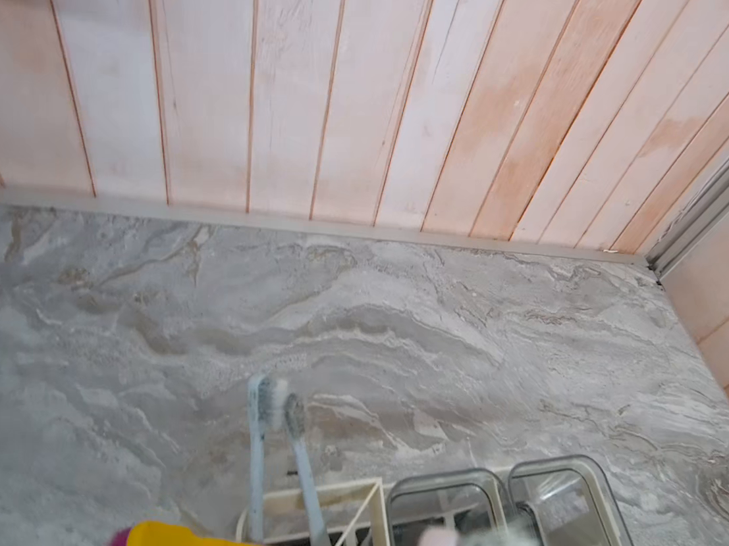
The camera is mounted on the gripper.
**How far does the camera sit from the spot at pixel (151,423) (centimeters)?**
35.0 centimeters

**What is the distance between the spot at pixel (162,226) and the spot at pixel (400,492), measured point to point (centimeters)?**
33.8 centimeters

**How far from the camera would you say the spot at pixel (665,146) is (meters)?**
0.502 meters

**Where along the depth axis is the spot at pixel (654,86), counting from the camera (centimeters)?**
44.5 centimeters

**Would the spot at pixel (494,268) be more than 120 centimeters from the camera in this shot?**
No

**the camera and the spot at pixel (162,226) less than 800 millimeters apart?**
Yes

